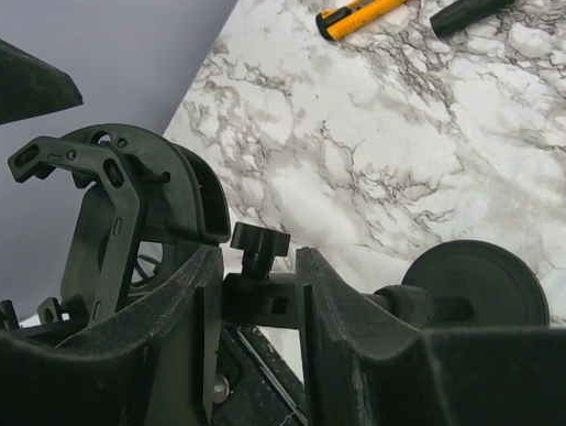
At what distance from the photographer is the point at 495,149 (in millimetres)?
353

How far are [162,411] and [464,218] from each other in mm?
339

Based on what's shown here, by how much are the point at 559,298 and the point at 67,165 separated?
1.069ft

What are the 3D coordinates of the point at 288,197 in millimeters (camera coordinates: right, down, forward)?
(6, -17, 475)

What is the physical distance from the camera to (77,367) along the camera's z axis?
4.2cm

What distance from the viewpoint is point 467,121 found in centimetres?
37.0

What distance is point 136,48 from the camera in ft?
1.940

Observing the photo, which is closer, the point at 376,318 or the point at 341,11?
the point at 376,318

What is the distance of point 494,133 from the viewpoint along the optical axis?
355mm

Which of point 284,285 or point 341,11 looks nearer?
point 284,285

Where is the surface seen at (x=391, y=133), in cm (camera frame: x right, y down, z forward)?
(10.4, -7.6, 41.2)

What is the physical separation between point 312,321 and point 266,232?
59 mm

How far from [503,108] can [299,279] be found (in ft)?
1.039

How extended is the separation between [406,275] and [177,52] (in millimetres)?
469

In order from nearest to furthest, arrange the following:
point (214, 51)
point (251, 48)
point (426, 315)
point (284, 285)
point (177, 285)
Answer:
point (177, 285) → point (284, 285) → point (426, 315) → point (251, 48) → point (214, 51)

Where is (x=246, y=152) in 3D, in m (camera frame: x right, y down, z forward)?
(-0.044, -0.074, 0.526)

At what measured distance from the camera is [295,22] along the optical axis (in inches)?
20.32

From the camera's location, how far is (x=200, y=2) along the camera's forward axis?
60.8 centimetres

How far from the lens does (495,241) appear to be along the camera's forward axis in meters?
0.341

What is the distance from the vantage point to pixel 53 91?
178mm

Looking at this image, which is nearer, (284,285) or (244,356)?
(284,285)

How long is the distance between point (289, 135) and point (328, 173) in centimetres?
7.3

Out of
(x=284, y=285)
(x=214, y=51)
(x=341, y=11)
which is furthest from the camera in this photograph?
(x=214, y=51)
